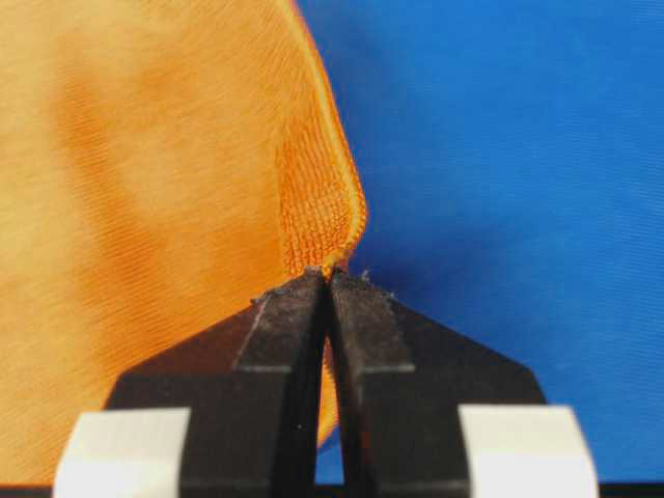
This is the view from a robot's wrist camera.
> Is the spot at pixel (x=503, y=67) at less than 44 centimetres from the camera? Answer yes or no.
yes
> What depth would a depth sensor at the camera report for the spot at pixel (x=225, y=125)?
Maybe 23 centimetres.
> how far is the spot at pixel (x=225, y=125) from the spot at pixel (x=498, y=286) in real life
Somewhere around 10 centimetres.
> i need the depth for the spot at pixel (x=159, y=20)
About 24 centimetres from the camera.
